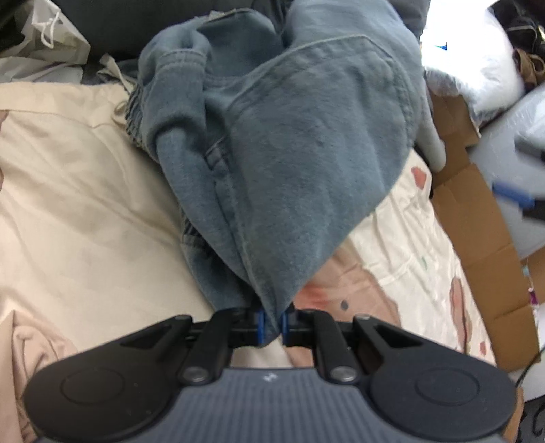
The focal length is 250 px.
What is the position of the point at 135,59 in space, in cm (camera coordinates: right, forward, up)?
(-18.4, 23.8, 24.8)

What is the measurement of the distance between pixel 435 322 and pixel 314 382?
437 millimetres

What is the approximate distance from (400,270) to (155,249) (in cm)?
34.4

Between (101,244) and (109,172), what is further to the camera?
(109,172)

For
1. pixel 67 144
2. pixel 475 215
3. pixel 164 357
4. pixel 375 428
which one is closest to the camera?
pixel 375 428

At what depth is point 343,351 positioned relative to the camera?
0.072m

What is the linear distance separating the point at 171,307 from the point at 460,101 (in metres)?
0.901

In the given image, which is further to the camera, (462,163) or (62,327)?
(462,163)

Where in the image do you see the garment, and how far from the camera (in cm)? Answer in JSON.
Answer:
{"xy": [306, 163], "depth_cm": 10.0}

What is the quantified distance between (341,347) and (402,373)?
23 millimetres

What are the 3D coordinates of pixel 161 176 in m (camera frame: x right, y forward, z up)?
(-0.090, 0.190, 0.054)

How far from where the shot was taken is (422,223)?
0.493 m

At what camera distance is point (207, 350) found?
7.2 centimetres

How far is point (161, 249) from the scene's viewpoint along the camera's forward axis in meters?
0.168

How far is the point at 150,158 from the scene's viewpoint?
0.620 ft

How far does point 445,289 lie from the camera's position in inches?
17.78

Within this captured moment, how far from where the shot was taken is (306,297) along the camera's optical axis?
22.9 centimetres

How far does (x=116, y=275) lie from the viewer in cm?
14.1

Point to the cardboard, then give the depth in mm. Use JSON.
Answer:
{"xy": [477, 218], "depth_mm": 605}
